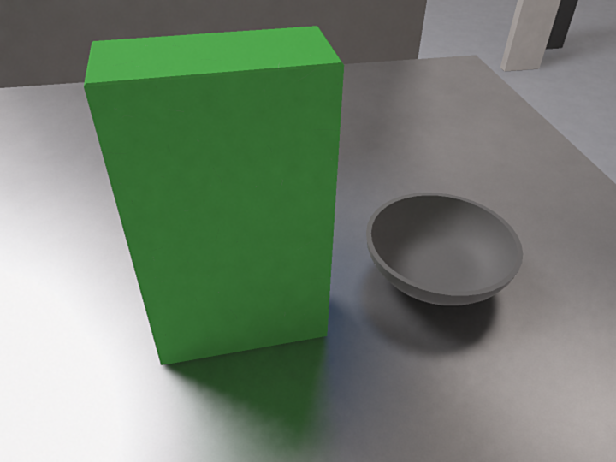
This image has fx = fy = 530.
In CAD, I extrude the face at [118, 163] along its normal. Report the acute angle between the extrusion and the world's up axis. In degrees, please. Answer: Approx. 90°.
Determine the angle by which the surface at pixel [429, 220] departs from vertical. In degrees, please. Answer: Approx. 41°.
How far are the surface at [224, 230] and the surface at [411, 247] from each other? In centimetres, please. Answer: Approx. 15.4 centimetres.
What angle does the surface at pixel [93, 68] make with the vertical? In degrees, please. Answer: Approx. 89°.
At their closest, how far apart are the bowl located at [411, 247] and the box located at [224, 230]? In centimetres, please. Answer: Approx. 3.3 centimetres.
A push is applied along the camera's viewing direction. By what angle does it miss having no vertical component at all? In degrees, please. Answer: Approx. 41°.
